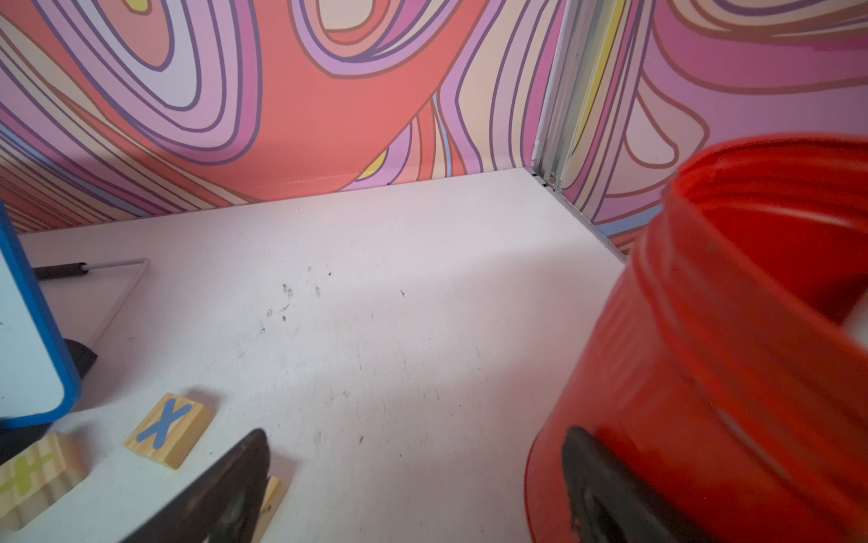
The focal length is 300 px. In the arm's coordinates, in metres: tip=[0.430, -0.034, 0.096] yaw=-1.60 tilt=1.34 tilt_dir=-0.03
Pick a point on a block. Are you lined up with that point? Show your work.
Block: pixel (170, 431)
Spot straight below the gripper: (425, 525)
Gap right in the picture ≈ -0.147 m
Gap up in the picture ≈ 0.038 m
Picture right, in the arm's axes = (cos(yaw), sin(yaw)) = (cos(-1.60), sin(-1.60)) = (-0.029, -1.000)
Picture up, in the arm's axes = (-sin(yaw), cos(yaw)) = (1.000, -0.029)
Move = gap right · picture right + gap up · picture up = -0.147 · (-0.029, -1.000) + 0.038 · (1.000, -0.029) = (0.042, 0.146) m
New position = tip + move = (0.430, -0.034) + (0.042, 0.146) = (0.472, 0.112) m
Length of the move = √(0.042² + 0.146²) = 0.152 m
Lined up (within 0.02 m)? 0.152 ≥ 0.02, so no
